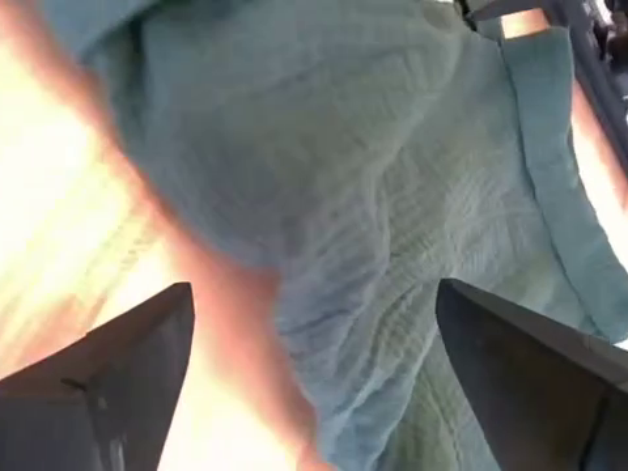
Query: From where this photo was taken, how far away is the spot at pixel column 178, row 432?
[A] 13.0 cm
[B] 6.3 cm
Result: A
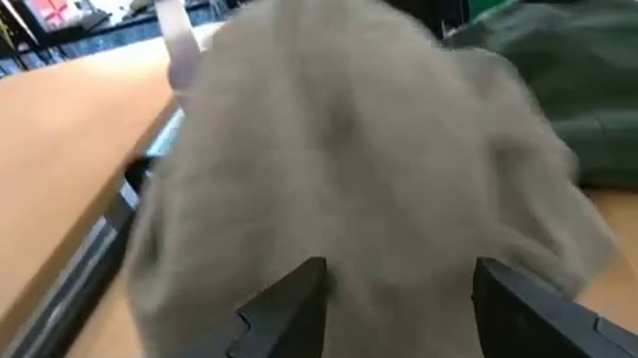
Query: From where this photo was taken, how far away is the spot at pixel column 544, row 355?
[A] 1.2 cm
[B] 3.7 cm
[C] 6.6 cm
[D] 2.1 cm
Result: C
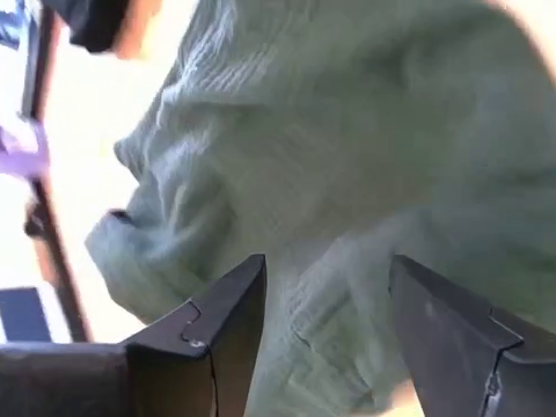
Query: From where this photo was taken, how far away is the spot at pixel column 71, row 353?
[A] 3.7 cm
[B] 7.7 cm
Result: A
